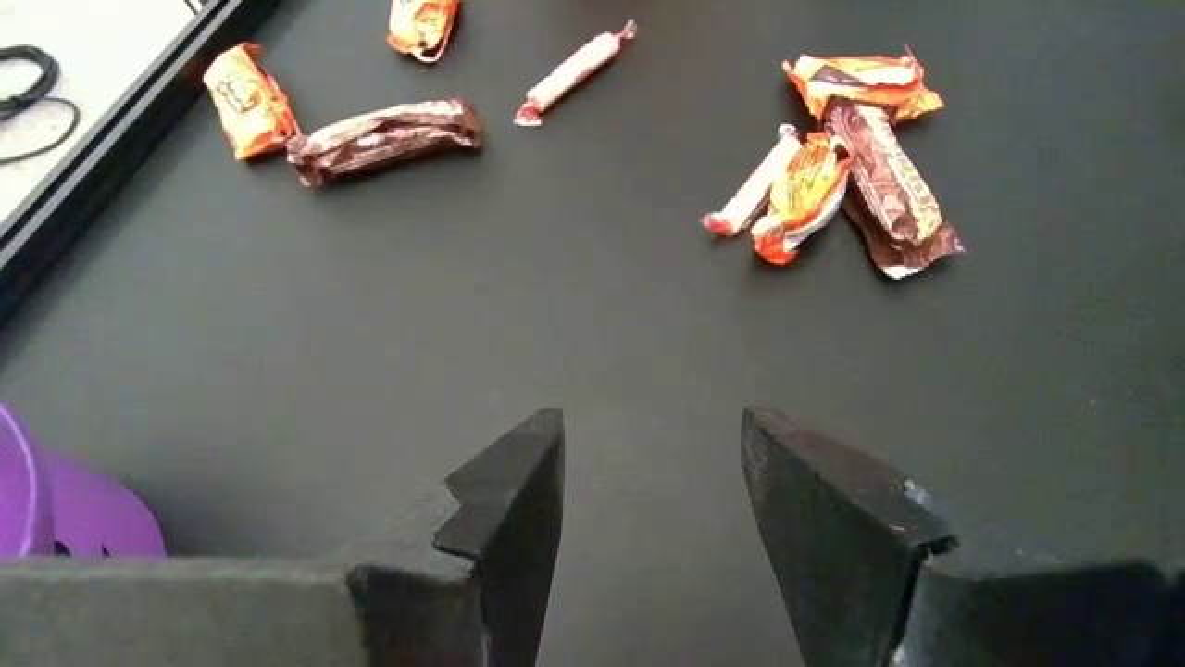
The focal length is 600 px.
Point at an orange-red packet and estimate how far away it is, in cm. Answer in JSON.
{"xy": [874, 80], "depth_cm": 30.8}
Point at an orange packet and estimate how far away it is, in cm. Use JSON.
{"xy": [249, 99], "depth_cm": 32.3}
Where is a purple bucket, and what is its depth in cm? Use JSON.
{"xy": [71, 515], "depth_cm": 18.6}
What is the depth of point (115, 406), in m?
0.268
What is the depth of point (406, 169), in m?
0.320
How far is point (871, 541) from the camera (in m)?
0.065
